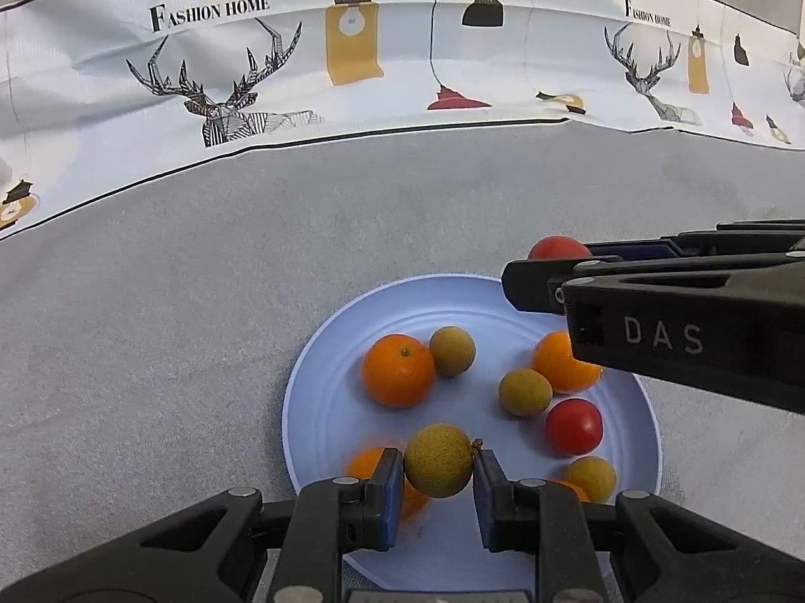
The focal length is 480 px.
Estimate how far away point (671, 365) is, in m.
0.092
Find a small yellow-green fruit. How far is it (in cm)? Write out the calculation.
Pixel: (452, 351)
Endpoints: (445, 326), (461, 374)
Span in the image = √((461 − 445)² + (374 − 326)²) = 51 px
Real span ≈ 2.9 cm
Distance from the camera = focal length × real span / span in the image = 480 × 2.9 / 51 = 27.3 cm
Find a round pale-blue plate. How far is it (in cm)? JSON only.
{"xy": [327, 366], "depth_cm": 25.1}
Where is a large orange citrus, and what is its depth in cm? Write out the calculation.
Pixel: (398, 369)
Endpoints: (386, 407), (409, 336)
Span in the image = √((409 − 386)² + (407 − 336)²) = 75 px
Real span ≈ 3.9 cm
Distance from the camera = focal length × real span / span in the image = 480 × 3.9 / 75 = 25.0 cm
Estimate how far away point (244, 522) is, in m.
0.082
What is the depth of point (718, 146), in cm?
59.7
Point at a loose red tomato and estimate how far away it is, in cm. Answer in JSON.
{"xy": [573, 425], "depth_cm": 24.3}
